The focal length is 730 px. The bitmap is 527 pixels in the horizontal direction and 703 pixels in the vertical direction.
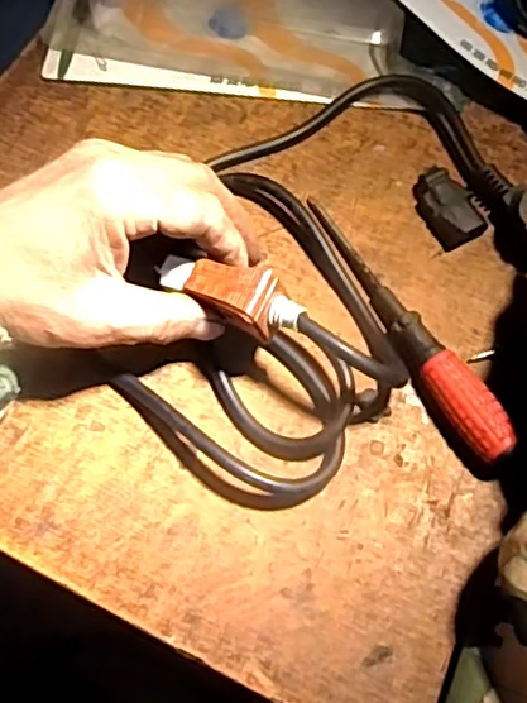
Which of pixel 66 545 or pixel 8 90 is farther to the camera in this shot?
pixel 8 90

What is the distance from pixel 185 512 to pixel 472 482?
0.133 metres

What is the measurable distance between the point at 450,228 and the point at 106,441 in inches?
8.13

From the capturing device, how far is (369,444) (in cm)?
34.8

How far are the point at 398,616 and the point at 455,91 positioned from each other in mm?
296

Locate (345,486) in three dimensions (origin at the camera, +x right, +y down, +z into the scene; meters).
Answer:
(0.038, 0.062, 0.340)

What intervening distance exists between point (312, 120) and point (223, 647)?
0.933 ft

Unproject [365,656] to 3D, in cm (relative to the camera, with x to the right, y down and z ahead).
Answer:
(4.3, 12.8, 31.2)

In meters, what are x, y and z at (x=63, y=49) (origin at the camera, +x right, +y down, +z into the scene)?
(-0.121, -0.183, 0.436)

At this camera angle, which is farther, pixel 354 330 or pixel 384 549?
pixel 354 330

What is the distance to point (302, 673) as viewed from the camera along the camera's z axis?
12.20 inches

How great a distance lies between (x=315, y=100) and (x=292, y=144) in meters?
0.033

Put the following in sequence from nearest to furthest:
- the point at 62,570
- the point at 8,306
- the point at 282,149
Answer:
1. the point at 8,306
2. the point at 62,570
3. the point at 282,149

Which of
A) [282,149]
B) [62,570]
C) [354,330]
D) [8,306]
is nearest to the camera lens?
[8,306]

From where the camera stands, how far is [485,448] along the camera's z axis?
0.329 metres

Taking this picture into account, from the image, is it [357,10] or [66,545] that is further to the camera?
[357,10]

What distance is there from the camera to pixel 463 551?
330 mm

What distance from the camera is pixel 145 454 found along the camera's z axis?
0.344m

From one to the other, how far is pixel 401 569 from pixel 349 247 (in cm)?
16.2

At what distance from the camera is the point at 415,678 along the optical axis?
0.310 metres

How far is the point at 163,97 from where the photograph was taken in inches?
16.79

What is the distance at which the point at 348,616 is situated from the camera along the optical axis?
0.319 metres

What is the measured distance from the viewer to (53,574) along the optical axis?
1.060 feet
